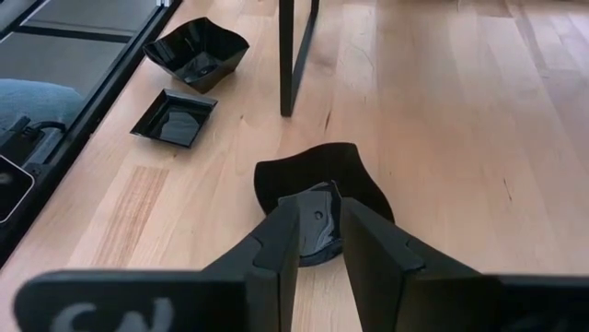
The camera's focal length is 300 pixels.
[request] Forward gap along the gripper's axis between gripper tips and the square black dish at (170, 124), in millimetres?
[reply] The forward distance from the fingertips along the approach axis to the square black dish at (170, 124) is 192 millimeters.
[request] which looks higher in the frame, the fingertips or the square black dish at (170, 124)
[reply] The square black dish at (170, 124) is higher in the frame.
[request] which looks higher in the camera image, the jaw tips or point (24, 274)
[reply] In the camera image, the jaw tips appear higher than point (24, 274).
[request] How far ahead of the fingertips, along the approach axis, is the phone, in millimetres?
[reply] In the pointing direction, the distance still to close between the jaws and the phone is 117 millimeters.
